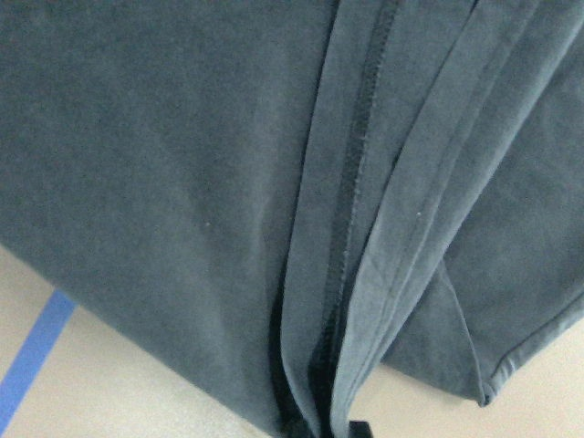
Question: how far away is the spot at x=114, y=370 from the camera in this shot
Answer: 171mm

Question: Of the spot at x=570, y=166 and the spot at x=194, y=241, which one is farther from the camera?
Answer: the spot at x=570, y=166

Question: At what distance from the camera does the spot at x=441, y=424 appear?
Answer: 200mm

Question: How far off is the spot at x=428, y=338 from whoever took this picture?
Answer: 186mm

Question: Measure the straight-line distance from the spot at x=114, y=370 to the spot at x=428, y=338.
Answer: 133mm

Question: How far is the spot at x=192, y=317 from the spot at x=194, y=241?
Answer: 26mm

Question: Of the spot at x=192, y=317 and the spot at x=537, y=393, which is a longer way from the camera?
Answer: the spot at x=537, y=393

